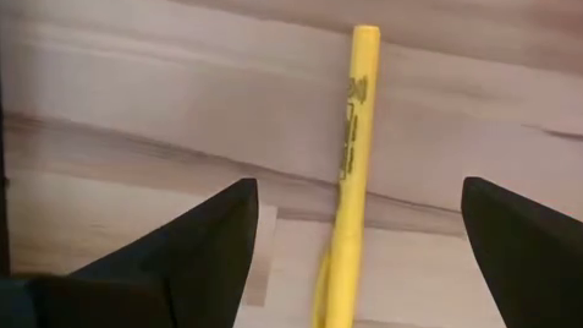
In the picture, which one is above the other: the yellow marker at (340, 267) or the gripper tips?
the gripper tips

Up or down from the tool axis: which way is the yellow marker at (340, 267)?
down

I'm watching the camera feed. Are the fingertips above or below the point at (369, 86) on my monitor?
below

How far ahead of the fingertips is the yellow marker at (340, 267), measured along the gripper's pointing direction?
30 millimeters

